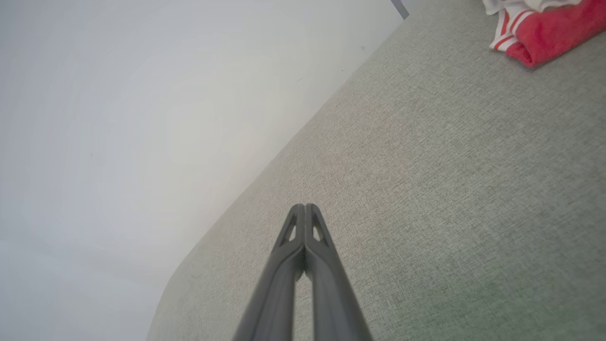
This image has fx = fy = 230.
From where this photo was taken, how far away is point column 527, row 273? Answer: 4.2 inches.
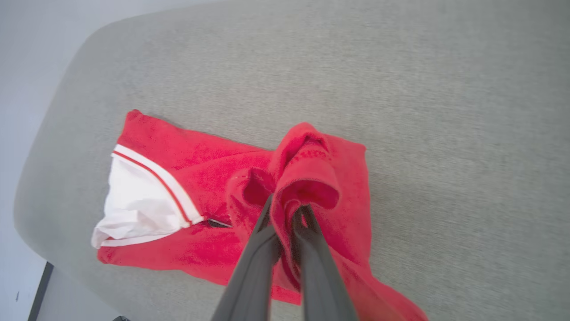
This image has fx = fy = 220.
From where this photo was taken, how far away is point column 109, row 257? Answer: 10.2 inches.
